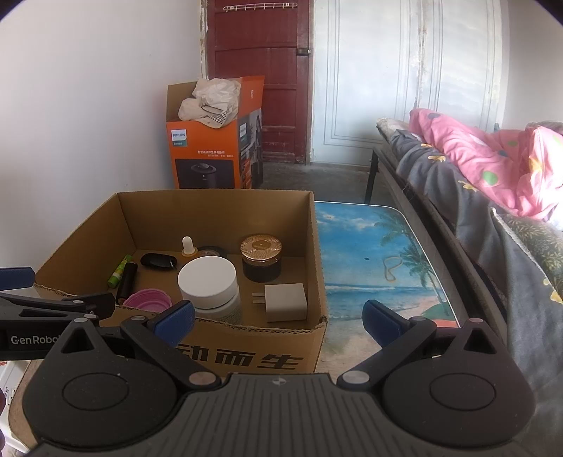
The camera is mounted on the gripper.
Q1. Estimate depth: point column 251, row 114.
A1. Around 131.5 cm

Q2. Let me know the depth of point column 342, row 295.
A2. Around 33.9 cm

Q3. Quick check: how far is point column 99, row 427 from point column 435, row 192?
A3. Around 68.6 cm

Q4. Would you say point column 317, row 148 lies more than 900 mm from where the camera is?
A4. Yes

